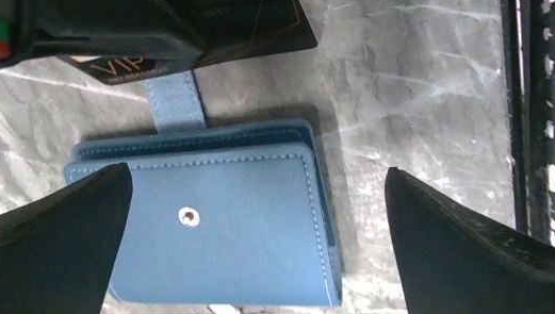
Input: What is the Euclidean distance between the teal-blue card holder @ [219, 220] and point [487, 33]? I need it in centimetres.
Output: Around 11.5 cm
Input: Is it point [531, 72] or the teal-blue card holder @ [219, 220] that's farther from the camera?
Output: The teal-blue card holder @ [219, 220]
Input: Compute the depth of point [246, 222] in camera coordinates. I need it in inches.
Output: Around 7.0 in
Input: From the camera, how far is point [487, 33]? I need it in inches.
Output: Around 5.7 in
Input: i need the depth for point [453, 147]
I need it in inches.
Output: Around 6.4 in
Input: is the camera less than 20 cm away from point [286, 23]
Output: Yes
